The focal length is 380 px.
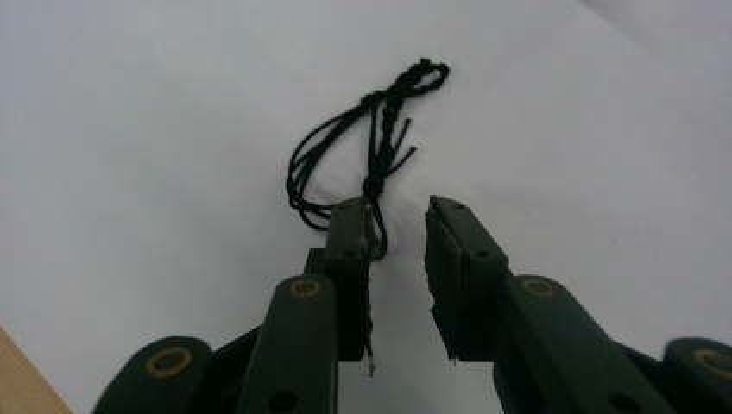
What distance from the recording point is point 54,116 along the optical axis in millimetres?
146

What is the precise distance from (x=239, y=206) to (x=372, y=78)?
0.216 ft

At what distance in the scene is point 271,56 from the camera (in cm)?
13.5

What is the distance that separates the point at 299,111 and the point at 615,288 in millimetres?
121

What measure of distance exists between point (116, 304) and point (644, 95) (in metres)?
0.201

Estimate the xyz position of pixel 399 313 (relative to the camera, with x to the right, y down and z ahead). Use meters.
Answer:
(0.012, 0.037, 0.129)

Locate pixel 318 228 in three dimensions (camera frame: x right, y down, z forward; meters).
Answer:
(-0.016, 0.008, 0.132)

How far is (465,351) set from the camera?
0.243 feet

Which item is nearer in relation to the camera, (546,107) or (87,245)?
(546,107)

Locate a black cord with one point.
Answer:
(372, 142)

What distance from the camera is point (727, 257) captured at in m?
0.116

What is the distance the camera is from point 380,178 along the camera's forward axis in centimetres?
12.8

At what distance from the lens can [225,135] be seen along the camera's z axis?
13.7 cm

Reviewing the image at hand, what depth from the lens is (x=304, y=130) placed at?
0.133 m

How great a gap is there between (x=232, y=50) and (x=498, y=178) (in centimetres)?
10.5

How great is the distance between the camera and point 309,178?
13.3 centimetres
